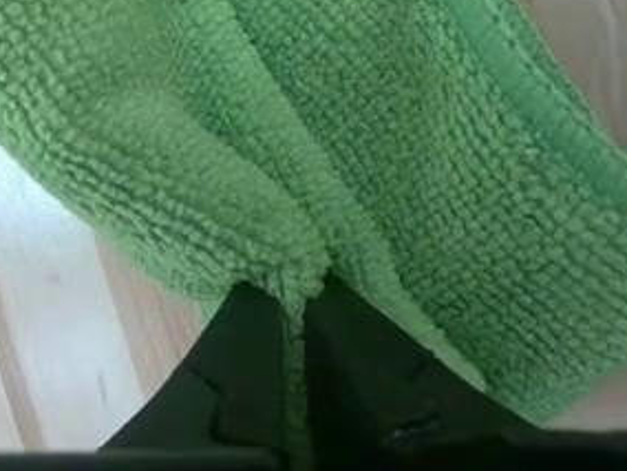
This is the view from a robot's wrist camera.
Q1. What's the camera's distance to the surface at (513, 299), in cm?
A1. about 10.5 cm

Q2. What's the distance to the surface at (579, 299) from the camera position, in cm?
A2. about 10.1 cm

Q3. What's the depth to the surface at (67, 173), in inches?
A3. about 4.0 in

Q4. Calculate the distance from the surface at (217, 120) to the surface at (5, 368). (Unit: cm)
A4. about 8.4 cm

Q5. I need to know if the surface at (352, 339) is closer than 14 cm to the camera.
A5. yes

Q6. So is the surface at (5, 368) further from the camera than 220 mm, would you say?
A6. no

